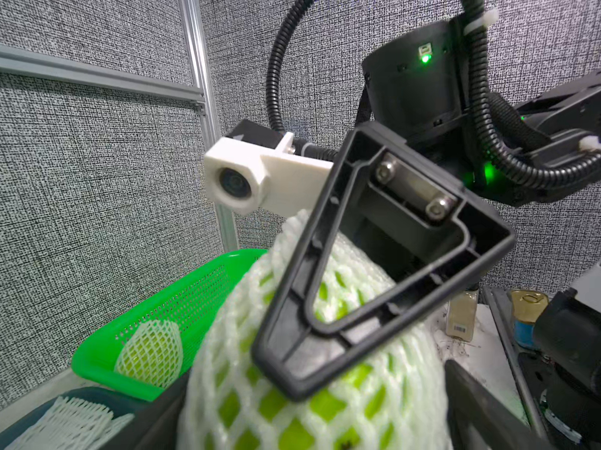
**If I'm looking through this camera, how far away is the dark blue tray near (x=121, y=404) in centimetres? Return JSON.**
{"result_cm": 28.7}

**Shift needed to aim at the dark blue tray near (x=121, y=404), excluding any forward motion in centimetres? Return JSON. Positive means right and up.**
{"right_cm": -22.8, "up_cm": -20.8}

